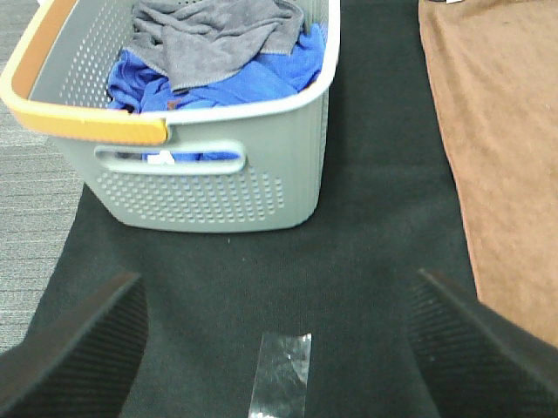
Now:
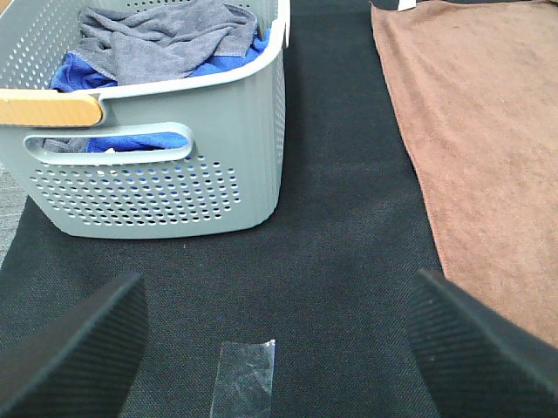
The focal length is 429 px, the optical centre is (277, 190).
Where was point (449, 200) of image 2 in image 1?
[485, 210]
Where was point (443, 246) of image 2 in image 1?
[476, 256]
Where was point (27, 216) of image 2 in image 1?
[85, 203]
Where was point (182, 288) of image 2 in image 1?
[227, 281]
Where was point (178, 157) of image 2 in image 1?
[231, 169]
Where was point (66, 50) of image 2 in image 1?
[121, 46]
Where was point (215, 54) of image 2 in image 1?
[262, 51]
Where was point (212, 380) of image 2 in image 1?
[254, 368]
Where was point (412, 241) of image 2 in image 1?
[446, 249]
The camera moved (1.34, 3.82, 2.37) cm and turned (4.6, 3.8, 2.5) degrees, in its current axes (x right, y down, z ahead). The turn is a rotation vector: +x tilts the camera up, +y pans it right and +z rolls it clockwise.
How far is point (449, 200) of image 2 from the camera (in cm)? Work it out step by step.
Match in image 1: (485, 210)
Lens distortion: small
With the camera's turn undone = (485, 210) rotated by (-4.6, -3.8, -2.5) degrees = (453, 235)
Parallax in y = 235 - 200 = 35 px
Pixels from centre = 235 - 190 = 45 px
Depth = (focal length · move down - pixels from centre · move ahead) / parallax = (429 · 3.82 - 45 · 2.37) / 35 = (1638.78 - 106.65) / 35 = 1532.13 / 35 = 43.8 cm
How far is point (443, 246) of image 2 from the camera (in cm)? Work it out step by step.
Match in image 1: (476, 256)
Lens distortion: small
With the camera's turn undone = (476, 256) rotated by (-4.6, -3.8, -2.5) degrees = (448, 281)
Parallax in y = 281 - 246 = 35 px
Pixels from centre = 281 - 190 = 91 px
Depth = (focal length · move down - pixels from centre · move ahead) / parallax = (429 · 3.82 - 91 · 2.37) / 35 = (1638.78 - 215.67) / 35 = 1423.11 / 35 = 40.7 cm
